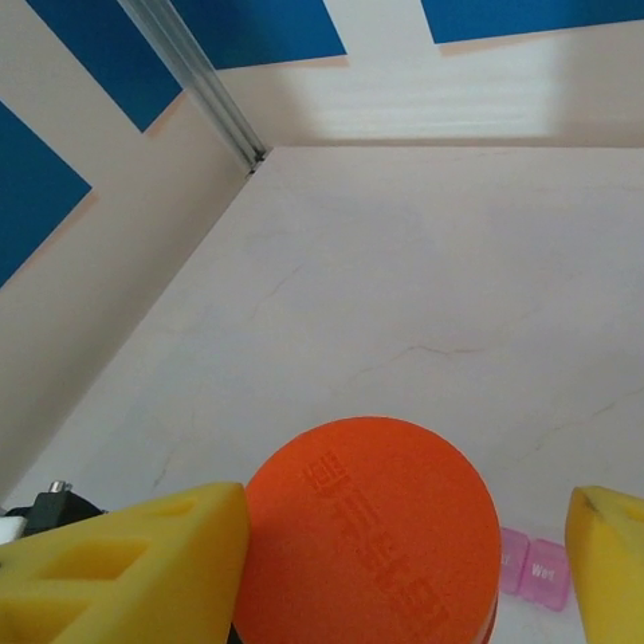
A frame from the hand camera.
Q: From where the fingers are now, what move reaches the containers located at (534, 566)? Give all three directions.
A: Right: 3 inches, then down: 9 inches, then forward: 7 inches.
